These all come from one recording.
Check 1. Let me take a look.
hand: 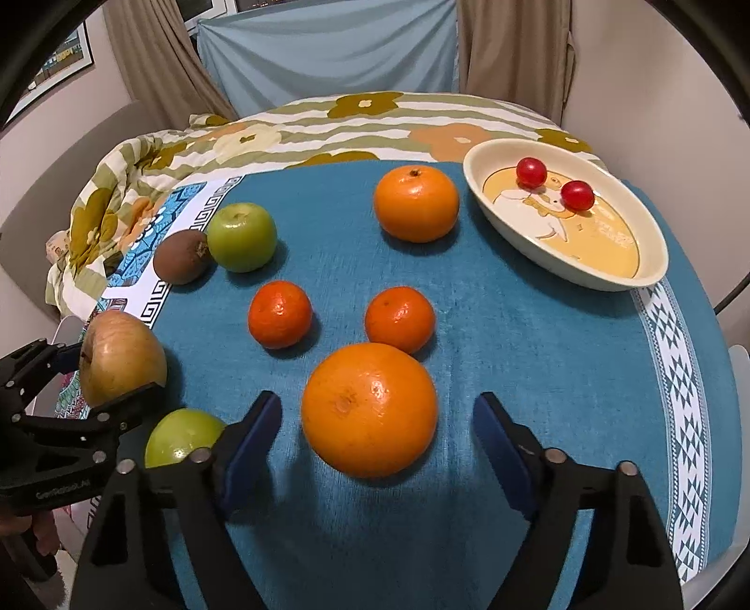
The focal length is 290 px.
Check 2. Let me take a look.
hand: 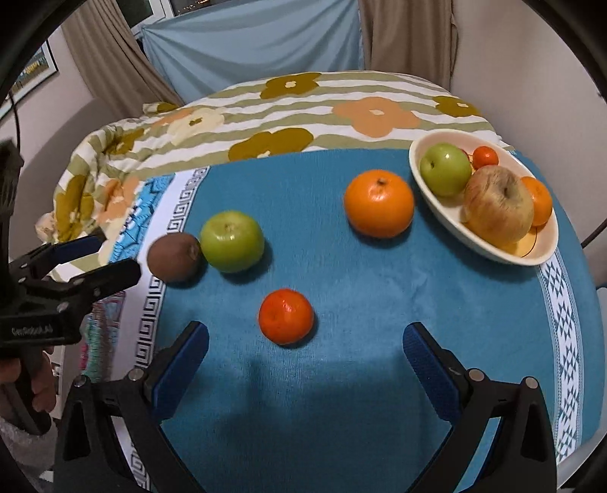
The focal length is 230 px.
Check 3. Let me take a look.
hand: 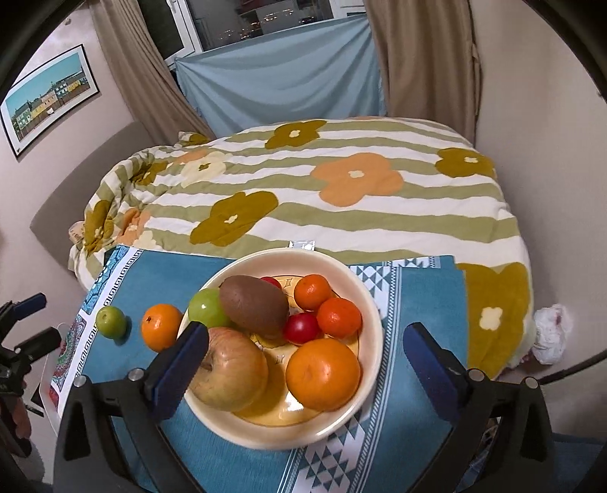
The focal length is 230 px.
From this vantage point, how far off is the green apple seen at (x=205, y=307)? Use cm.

20.0

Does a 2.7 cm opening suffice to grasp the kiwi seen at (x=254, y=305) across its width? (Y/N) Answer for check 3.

N

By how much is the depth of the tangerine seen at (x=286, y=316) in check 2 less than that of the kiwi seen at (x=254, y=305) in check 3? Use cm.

3.8

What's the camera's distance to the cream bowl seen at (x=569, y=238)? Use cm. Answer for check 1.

18.7

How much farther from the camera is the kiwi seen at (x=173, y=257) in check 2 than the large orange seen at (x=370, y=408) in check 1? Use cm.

8.3

